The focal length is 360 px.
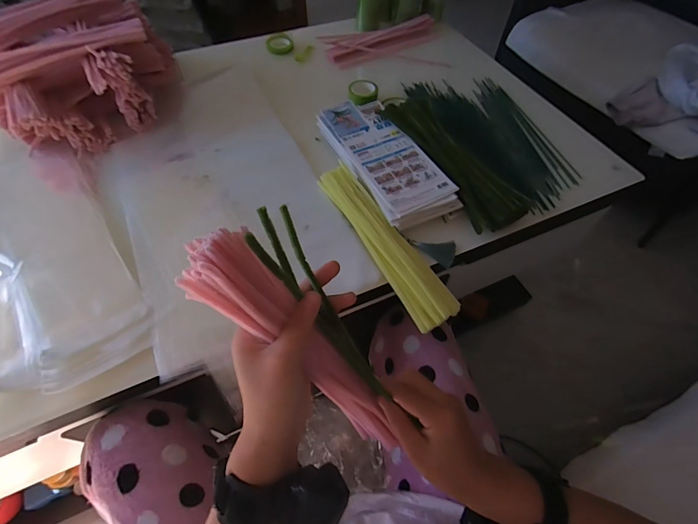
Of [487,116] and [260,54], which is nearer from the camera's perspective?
[487,116]

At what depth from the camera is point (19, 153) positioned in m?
0.69

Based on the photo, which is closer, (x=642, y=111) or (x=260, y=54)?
(x=260, y=54)

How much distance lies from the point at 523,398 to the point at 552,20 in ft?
4.66

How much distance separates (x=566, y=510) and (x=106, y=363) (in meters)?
0.50

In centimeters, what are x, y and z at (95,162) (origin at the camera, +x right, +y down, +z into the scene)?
(-47.5, -18.6, 67.3)

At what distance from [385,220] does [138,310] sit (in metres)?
0.36

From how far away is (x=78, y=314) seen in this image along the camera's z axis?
0.46 metres

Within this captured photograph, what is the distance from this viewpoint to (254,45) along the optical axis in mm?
861

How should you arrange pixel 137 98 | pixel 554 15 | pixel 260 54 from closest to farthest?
1. pixel 137 98
2. pixel 260 54
3. pixel 554 15

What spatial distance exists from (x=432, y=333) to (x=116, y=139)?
0.67 meters

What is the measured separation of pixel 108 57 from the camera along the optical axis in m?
0.59

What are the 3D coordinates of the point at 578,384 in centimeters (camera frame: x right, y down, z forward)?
(63.1, 33.6, 98.9)

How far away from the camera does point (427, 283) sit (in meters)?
0.49

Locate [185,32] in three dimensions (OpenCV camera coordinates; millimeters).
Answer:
(-706, -989, 1550)

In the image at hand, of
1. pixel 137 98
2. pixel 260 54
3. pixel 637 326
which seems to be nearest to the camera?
pixel 137 98

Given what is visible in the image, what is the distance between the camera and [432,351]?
0.53 m

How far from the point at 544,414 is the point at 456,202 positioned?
0.78 meters

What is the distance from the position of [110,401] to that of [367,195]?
17.66 inches

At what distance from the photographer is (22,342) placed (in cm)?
45.1

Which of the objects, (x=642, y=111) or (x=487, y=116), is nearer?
(x=487, y=116)

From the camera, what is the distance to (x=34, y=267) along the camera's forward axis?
1.649ft

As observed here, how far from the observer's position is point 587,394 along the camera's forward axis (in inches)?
38.08
